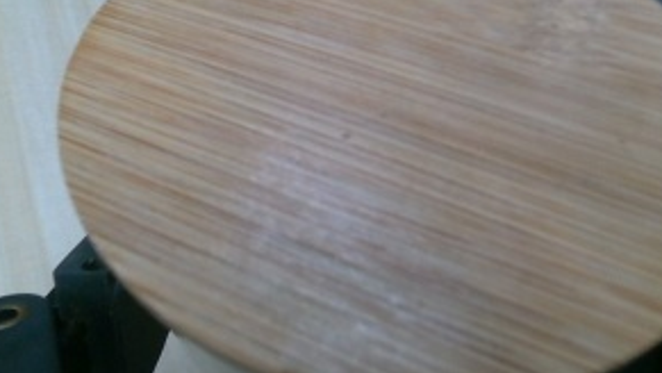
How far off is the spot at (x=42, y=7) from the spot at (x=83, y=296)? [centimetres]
It's about 18.8 cm.
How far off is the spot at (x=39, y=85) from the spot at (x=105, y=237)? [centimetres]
It's about 16.1 cm.
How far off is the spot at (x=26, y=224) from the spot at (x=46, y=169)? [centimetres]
It's about 2.1 cm.
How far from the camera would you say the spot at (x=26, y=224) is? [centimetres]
The camera is 14.8 cm from the spot at (x=26, y=224).
